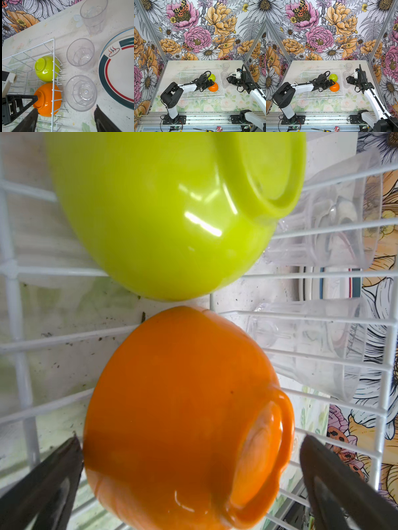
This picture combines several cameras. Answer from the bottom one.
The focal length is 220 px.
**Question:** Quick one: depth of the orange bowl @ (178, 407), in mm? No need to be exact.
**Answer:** 85 mm

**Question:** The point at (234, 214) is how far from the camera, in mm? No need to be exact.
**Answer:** 76 mm

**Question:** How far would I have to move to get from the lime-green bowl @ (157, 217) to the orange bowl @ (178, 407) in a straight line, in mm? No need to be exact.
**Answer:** 63 mm

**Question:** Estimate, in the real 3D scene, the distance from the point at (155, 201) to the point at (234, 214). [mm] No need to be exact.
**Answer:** 27 mm

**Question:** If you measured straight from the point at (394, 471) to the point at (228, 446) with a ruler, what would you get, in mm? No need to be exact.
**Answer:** 657 mm

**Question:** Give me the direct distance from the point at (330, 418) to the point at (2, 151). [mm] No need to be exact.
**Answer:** 718 mm

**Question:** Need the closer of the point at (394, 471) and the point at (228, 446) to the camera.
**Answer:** The point at (228, 446)

